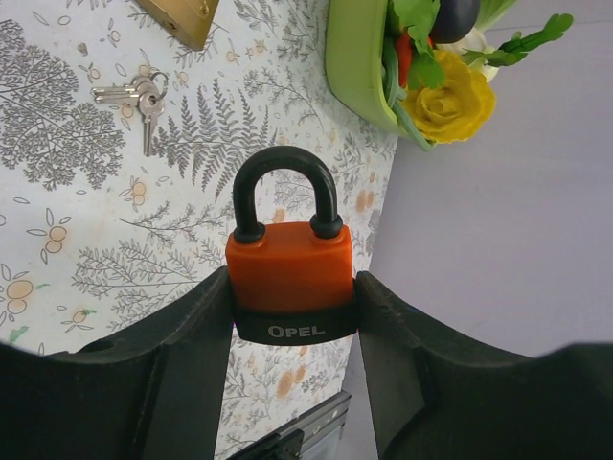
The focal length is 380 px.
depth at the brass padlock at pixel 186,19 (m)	0.254
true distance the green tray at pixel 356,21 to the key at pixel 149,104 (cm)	24.9
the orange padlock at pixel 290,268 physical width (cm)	4.1
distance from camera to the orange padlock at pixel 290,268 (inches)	4.8
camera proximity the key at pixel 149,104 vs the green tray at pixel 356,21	key
